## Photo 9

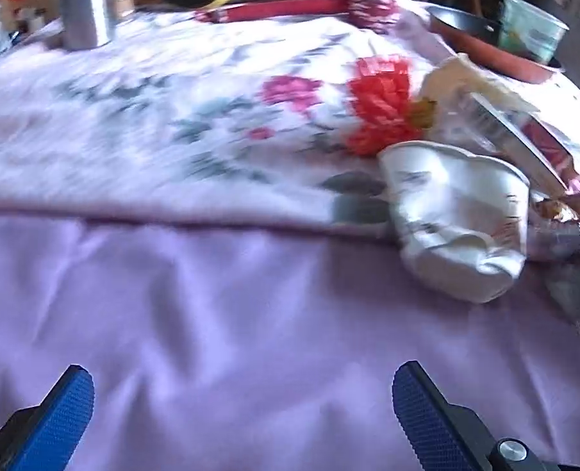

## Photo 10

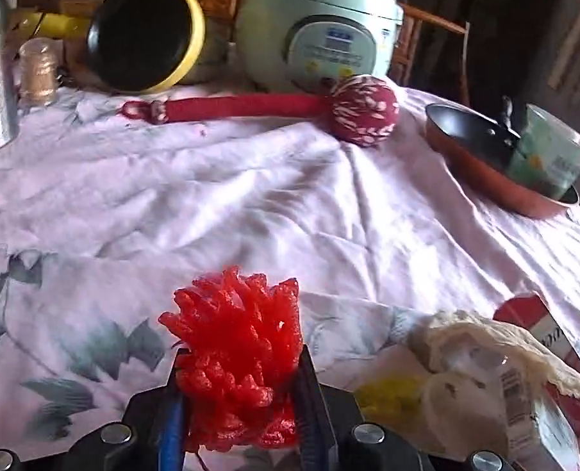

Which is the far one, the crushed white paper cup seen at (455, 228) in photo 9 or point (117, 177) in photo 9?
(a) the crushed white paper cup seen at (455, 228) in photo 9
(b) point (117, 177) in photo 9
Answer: (b) point (117, 177) in photo 9
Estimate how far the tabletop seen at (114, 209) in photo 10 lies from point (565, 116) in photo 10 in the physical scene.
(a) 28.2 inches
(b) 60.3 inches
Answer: (b) 60.3 inches
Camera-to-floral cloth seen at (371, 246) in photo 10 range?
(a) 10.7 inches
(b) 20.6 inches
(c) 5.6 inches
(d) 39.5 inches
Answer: (a) 10.7 inches
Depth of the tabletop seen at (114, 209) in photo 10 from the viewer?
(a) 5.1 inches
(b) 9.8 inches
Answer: (b) 9.8 inches
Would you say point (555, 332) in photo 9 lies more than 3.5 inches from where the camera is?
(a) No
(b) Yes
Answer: (b) Yes
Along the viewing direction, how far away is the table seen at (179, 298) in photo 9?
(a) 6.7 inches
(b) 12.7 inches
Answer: (a) 6.7 inches
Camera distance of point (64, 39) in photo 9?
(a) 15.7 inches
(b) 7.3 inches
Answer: (a) 15.7 inches
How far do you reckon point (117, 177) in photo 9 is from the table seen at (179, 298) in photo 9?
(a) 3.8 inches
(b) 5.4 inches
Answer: (a) 3.8 inches
